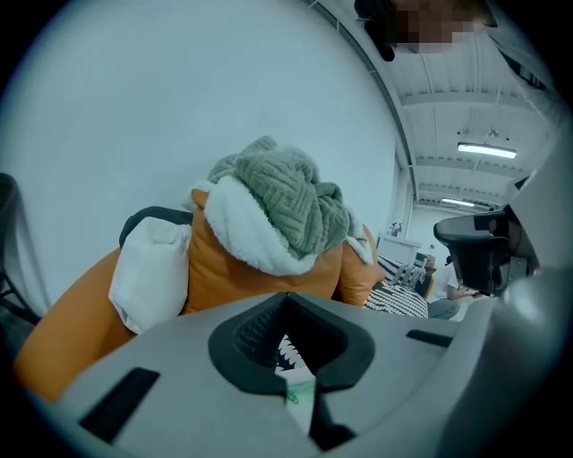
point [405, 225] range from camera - 139.0 in
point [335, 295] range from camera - 23.0 in
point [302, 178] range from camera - 11.2 in
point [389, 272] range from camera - 39.7 in
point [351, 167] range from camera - 34.0 in
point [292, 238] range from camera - 11.4 in
